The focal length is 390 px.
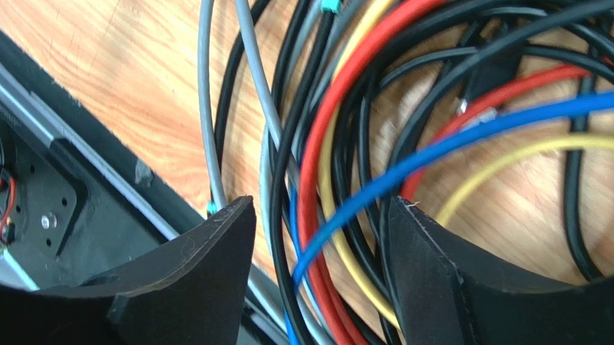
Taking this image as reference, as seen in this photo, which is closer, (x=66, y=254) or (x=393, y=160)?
(x=393, y=160)

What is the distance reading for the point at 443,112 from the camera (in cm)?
17.2

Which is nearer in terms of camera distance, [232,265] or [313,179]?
[232,265]

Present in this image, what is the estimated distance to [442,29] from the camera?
143 millimetres

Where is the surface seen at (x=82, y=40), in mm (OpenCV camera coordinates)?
(-155, -92, 273)

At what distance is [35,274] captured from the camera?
0.33m

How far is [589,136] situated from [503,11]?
0.196 ft

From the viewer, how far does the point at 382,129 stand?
19.2 centimetres

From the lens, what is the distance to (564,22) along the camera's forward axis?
12.0 centimetres

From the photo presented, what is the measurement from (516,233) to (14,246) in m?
0.37

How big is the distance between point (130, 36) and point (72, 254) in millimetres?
169

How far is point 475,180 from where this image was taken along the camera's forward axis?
161mm

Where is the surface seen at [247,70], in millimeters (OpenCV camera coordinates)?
(-33, -57, 219)

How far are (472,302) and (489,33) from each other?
0.12 m

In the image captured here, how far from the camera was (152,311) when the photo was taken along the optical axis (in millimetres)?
64

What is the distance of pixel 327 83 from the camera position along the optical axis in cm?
17.3

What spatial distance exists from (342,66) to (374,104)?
0.04 m

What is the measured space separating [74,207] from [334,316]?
21.2 centimetres

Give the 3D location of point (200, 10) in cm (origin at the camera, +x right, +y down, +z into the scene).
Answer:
(-5.7, -8.7, 21.1)

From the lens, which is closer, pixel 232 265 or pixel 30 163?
pixel 232 265

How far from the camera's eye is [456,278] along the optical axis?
7.4 cm

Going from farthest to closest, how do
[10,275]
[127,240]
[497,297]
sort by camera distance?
[10,275] > [127,240] > [497,297]

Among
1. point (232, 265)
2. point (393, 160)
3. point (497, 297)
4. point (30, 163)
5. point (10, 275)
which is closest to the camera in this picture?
point (497, 297)
